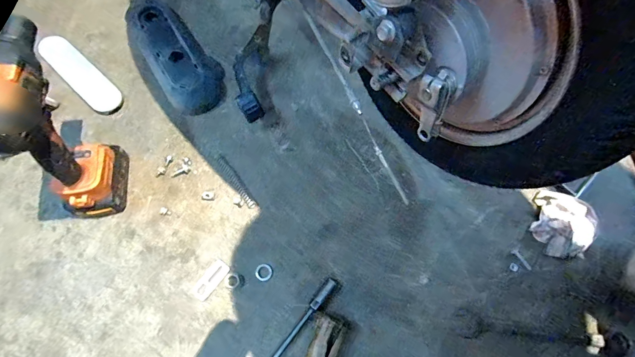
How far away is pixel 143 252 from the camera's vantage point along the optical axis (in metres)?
0.509

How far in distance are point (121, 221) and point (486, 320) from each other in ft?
1.967

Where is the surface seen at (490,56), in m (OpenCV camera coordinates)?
(0.174, -0.123, 0.328)

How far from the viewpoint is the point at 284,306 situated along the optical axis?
19.09 inches

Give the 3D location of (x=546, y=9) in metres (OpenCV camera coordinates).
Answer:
(0.197, -0.145, 0.279)

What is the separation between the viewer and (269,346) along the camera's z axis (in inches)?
18.21

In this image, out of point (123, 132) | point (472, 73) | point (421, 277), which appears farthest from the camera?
point (123, 132)

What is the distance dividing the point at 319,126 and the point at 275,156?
0.104 metres

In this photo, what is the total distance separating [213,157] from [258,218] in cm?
14.4

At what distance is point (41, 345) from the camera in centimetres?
45.4

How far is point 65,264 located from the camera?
1.628ft

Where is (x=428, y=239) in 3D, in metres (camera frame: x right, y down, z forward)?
(0.186, 0.103, 0.543)

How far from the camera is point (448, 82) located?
1.092ft

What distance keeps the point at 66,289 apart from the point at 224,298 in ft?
0.766

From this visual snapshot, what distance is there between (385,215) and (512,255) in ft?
0.729

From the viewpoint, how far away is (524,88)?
33.0cm

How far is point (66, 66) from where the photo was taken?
62.4 cm

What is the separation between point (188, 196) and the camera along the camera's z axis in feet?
1.788

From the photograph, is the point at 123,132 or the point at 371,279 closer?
the point at 371,279

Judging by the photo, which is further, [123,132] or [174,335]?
[123,132]

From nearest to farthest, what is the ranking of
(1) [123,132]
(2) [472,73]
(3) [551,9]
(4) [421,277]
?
(3) [551,9] → (2) [472,73] → (4) [421,277] → (1) [123,132]

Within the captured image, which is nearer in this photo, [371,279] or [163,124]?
[371,279]

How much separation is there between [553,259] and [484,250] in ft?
0.375
